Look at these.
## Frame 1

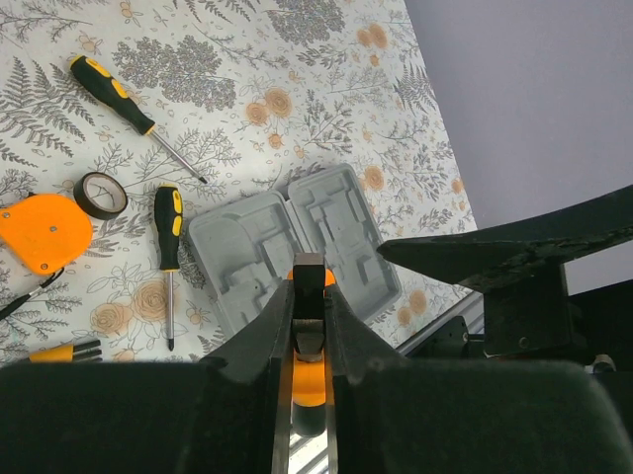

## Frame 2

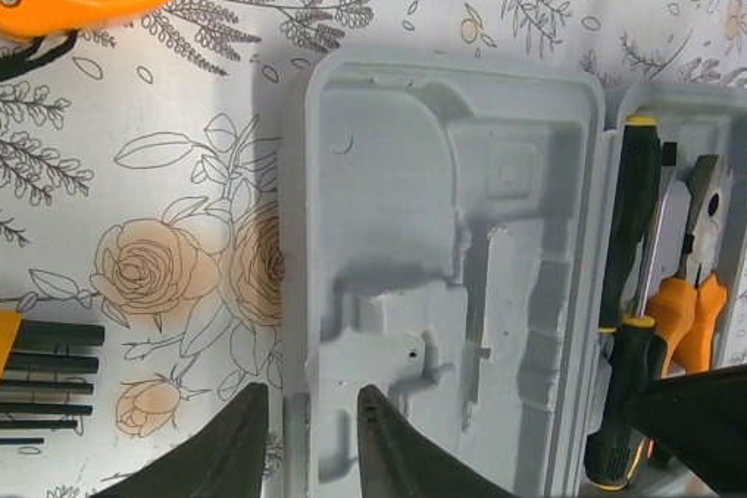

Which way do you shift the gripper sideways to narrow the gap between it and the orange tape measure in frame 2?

left

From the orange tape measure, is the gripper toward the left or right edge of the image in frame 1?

right

